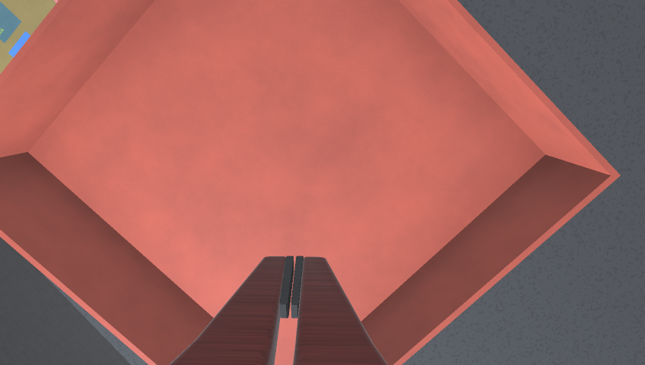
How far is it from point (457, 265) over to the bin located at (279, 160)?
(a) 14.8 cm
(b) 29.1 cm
(a) 14.8 cm
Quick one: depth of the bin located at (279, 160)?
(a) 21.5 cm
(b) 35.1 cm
(b) 35.1 cm
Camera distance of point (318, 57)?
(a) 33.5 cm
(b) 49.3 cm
(a) 33.5 cm
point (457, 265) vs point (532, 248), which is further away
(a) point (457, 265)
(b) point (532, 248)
(a) point (457, 265)
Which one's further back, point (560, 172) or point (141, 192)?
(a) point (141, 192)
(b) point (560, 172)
(a) point (141, 192)
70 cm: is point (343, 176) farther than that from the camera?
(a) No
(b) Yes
(a) No
